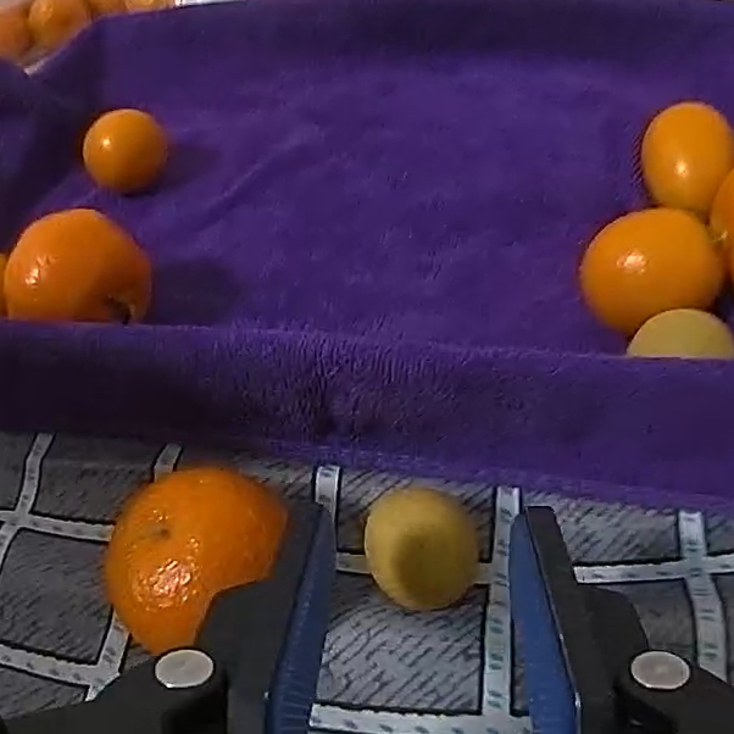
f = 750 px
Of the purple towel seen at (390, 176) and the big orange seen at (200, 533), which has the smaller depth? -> the big orange
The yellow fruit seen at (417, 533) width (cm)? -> 2.2 cm
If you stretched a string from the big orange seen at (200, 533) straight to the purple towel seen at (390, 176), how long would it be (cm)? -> 15.2 cm
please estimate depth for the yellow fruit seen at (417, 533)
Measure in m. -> 0.143 m
